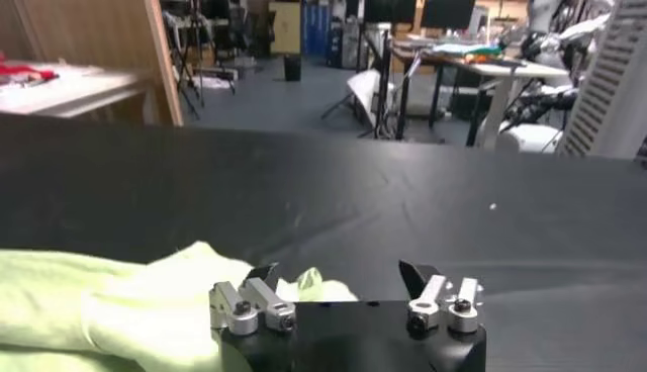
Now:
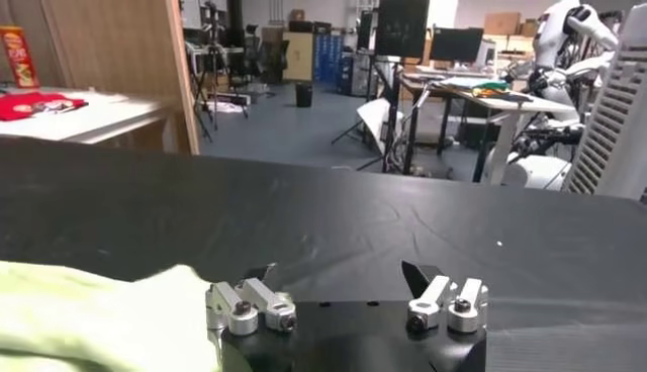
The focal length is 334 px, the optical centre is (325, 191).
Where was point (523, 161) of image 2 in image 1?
[515, 129]
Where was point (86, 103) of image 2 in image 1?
[56, 76]
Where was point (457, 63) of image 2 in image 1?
[449, 30]
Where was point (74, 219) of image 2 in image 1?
[39, 194]
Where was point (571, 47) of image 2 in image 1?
[566, 10]
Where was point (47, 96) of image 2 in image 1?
[12, 68]
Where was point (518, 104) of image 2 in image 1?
[510, 70]
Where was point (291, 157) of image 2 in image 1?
[281, 132]
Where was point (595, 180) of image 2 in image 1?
[588, 145]
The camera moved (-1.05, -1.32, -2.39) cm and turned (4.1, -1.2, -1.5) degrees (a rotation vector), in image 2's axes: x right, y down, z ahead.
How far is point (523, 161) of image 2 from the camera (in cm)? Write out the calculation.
In image 1: (515, 129)
Lens distortion: small
Without the rotation = (515, 129) rotated by (-4.1, 1.2, 1.5) degrees = (524, 158)
Parallax in y = 158 - 161 = -3 px, too small to triangulate
Depth by eye ≈ 244.2 cm
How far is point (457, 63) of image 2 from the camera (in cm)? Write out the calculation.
In image 1: (449, 30)
Lens distortion: small
Without the rotation = (449, 30) rotated by (-4.1, 1.2, 1.5) degrees = (457, 61)
Parallax in y = 61 - 63 = -2 px, too small to triangulate
Depth by eye ≈ 362.9 cm
